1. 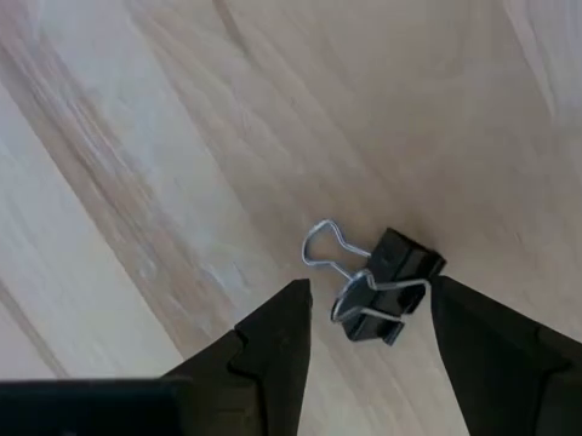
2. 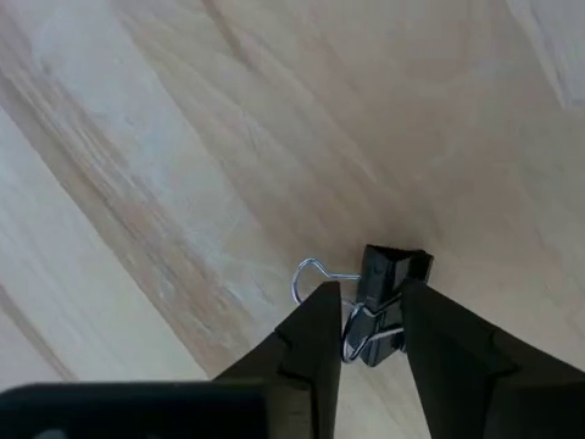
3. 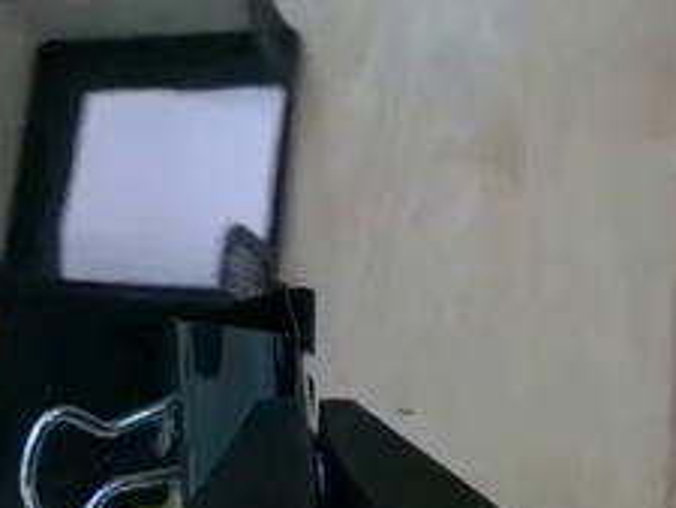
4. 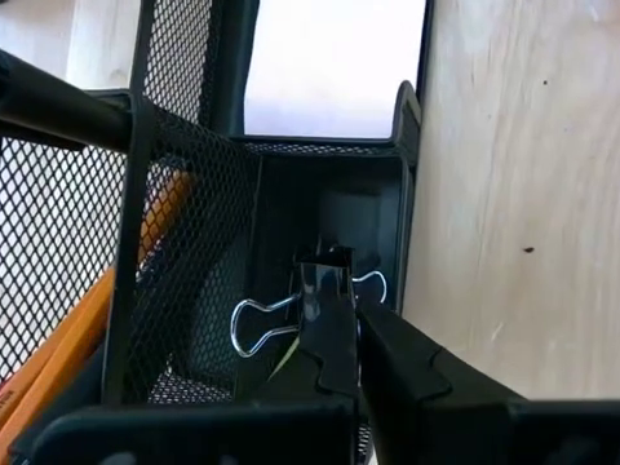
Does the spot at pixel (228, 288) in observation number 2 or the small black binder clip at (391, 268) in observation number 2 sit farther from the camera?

spot at pixel (228, 288) in observation number 2

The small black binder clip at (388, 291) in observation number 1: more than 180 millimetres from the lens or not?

No

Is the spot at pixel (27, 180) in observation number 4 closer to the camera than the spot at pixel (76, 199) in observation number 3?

Yes

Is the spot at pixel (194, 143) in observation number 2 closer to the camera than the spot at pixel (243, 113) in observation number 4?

Yes

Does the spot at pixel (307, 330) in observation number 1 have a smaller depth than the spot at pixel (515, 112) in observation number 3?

Yes

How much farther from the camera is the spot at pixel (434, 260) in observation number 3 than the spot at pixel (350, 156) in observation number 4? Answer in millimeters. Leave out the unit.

148

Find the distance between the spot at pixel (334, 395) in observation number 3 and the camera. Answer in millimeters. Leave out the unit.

314

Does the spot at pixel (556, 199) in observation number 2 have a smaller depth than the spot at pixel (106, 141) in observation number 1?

Yes

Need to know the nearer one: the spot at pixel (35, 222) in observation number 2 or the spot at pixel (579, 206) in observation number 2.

spot at pixel (579, 206) in observation number 2

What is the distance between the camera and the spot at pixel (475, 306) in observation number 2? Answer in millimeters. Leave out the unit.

117

